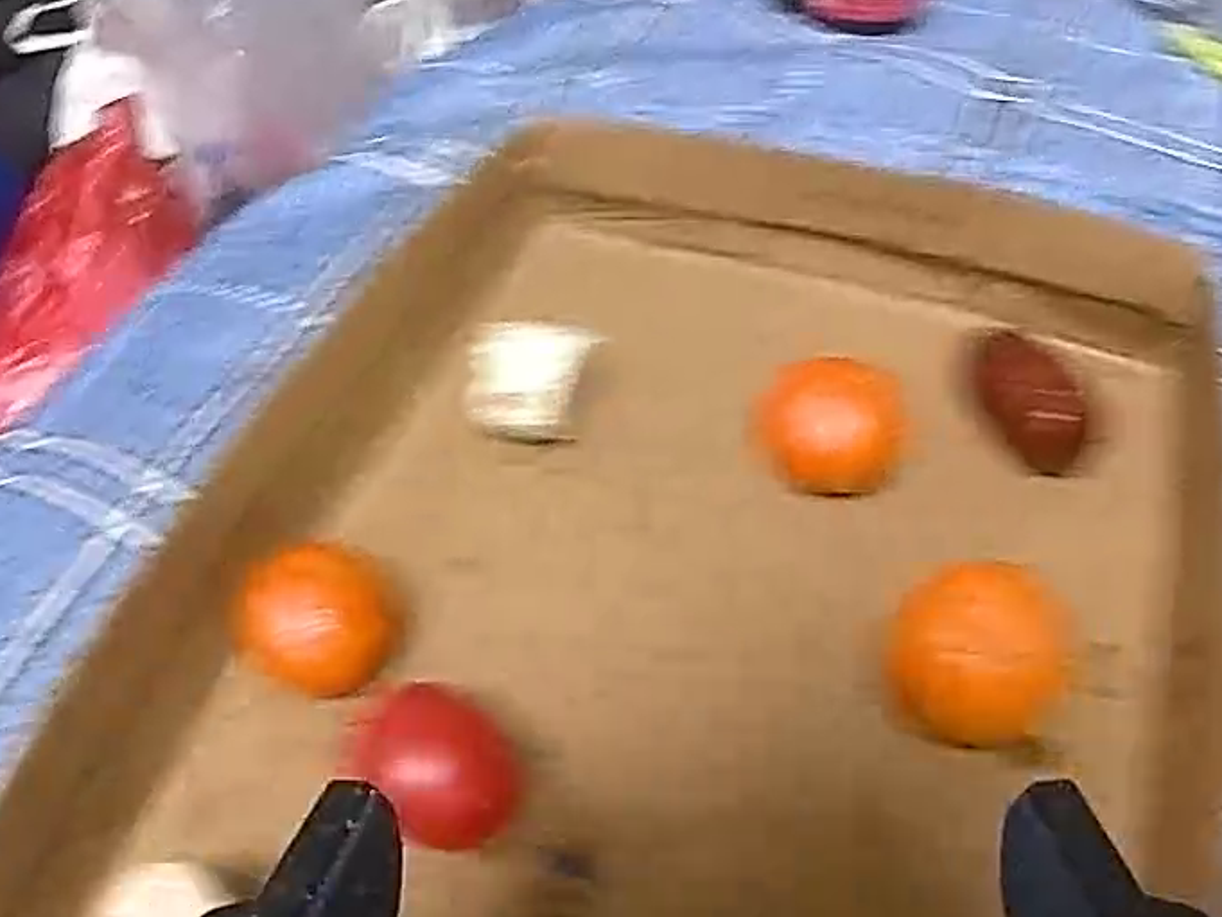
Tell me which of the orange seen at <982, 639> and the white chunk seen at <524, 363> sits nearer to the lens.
The orange
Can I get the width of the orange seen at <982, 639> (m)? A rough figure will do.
About 0.03 metres
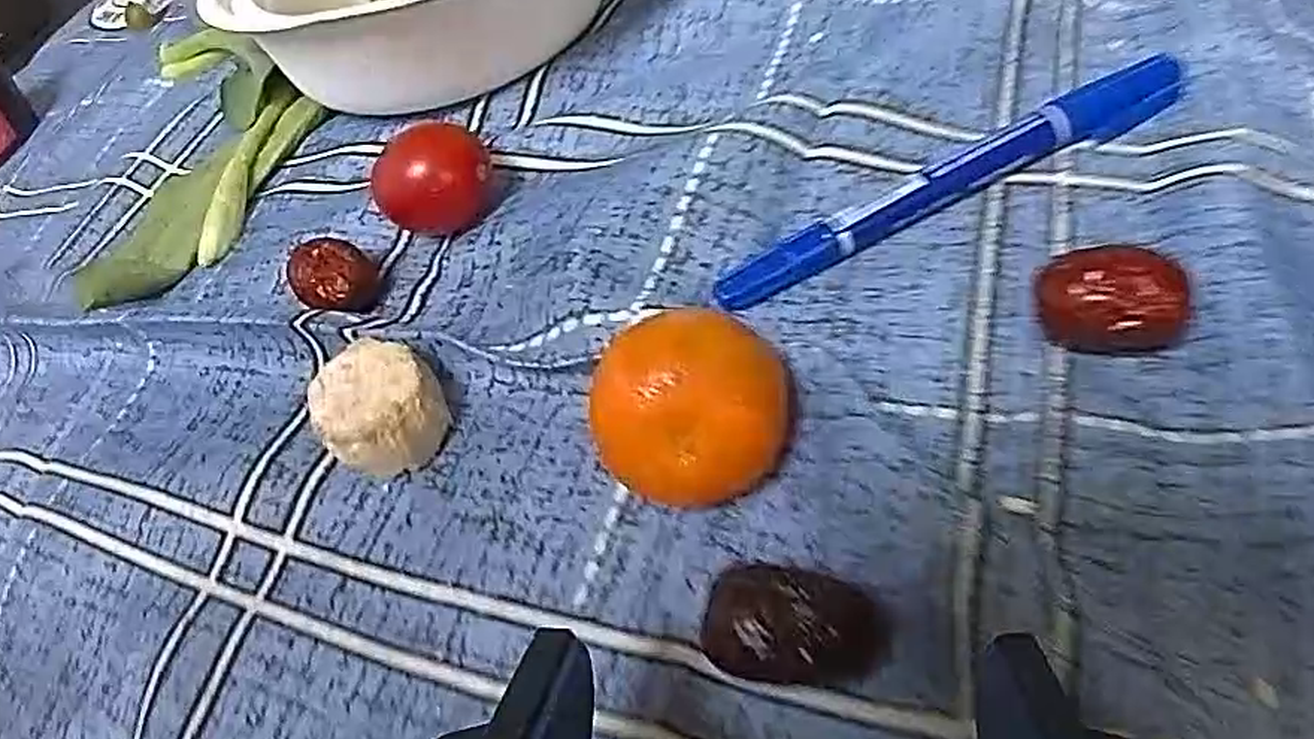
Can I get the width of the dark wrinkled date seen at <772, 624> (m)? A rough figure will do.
About 0.02 metres
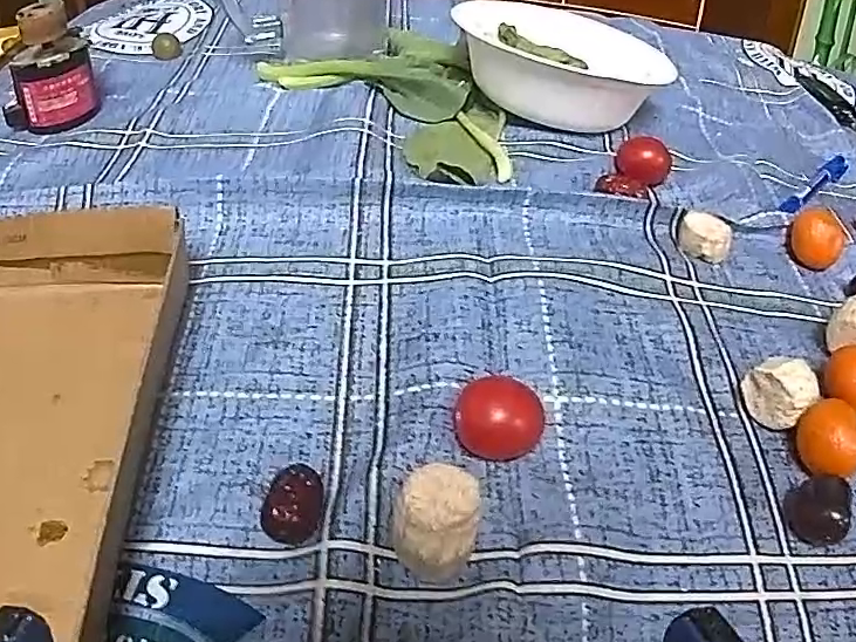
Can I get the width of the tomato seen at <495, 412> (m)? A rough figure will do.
About 0.03 metres
